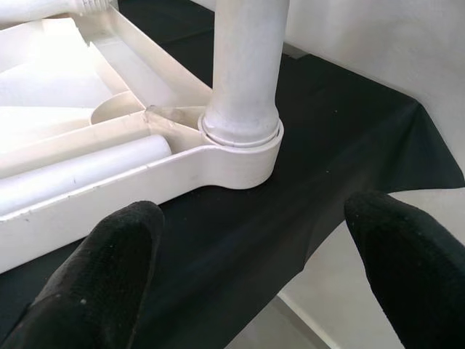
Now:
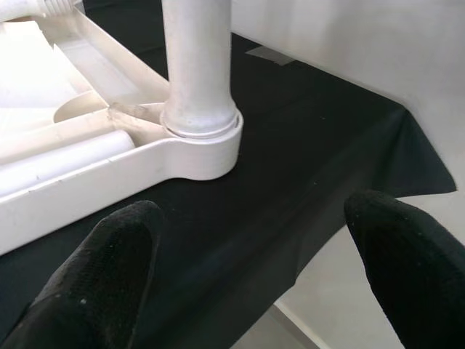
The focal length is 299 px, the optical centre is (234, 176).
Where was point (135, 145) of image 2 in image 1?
[172, 151]
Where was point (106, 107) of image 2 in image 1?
[143, 109]
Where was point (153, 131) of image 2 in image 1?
[191, 136]
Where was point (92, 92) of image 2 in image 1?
[129, 93]
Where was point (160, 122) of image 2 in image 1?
[198, 127]
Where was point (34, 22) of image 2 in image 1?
[71, 19]
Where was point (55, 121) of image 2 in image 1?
[93, 122]
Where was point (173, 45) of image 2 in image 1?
[220, 50]
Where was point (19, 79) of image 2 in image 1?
[55, 77]
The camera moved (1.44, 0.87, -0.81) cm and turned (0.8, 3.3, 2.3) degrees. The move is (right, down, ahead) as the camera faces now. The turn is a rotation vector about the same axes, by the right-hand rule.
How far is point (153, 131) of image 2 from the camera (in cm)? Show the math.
In image 1: (191, 136)
Lens distortion: small
Without the rotation = (191, 136) rotated by (-0.8, -3.3, -2.3) degrees = (172, 142)
Parallax in x = 172 - 153 = 19 px
Pixels from centre = 172 - 234 = -62 px
Depth = (focal length × move right - pixels from centre × move ahead) / parallax = (299 × 1.44 - (-62) × (-0.81)) / 19 = (430.56 - 50.22) / 19 = 380.34 / 19 = 20.0 cm
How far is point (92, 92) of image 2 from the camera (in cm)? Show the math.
In image 1: (129, 93)
Lens distortion: small
Without the rotation = (129, 93) rotated by (-0.8, -3.3, -2.3) degrees = (106, 100)
Parallax in x = 106 - 92 = 14 px
Pixels from centre = 106 - 234 = -128 px
Depth = (focal length × move right - pixels from centre × move ahead) / parallax = (299 × 1.44 - (-128) × (-0.81)) / 14 = (430.56 - 103.68) / 14 = 326.88 / 14 = 23.3 cm
